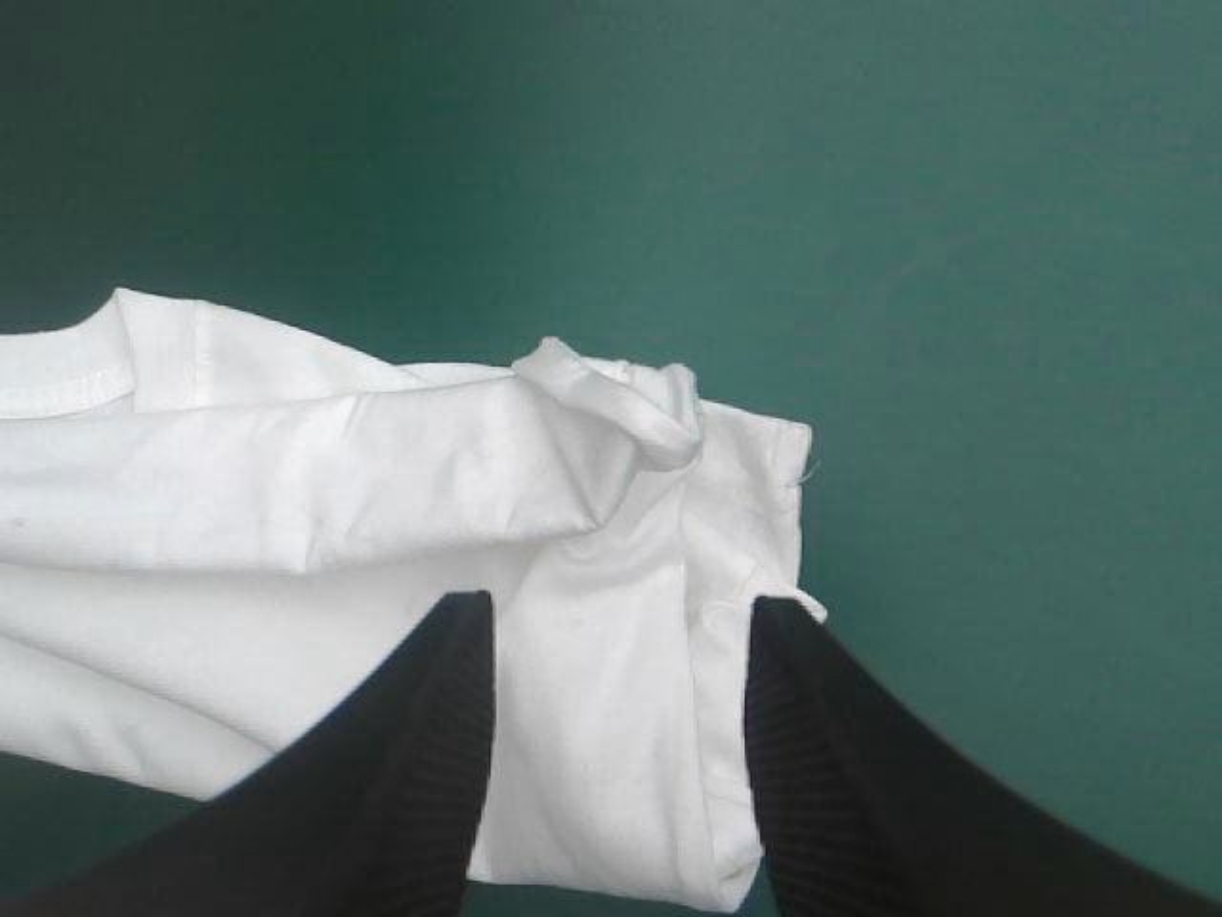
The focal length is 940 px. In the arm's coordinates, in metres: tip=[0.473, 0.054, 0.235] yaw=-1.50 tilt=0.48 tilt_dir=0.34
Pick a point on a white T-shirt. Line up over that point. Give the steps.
White T-shirt: at (243, 497)
Spot straight below the gripper: (677, 587)
Gap right in the image ~ -0.109 m
Gap up in the image ~ 0.021 m
Image right, in the arm's axes = (cos(yaw), sin(yaw)) = (cos(-1.50), sin(-1.50)) = (0.071, -0.997)
Image up, in the arm's axes = (-sin(yaw), cos(yaw)) = (0.997, 0.071)
Move = gap right * image right + gap up * image up = -0.109 * (0.071, -0.997) + 0.021 * (0.997, 0.071) = (0.013, 0.110) m
Target = tip + move = (0.473, 0.054) + (0.013, 0.110) = (0.486, 0.164) m
Distance to move = sqrt(0.013**2 + 0.110**2) = 0.111 m
Already lined up (within 0.02 m)? 0.111 >= 0.02, so no
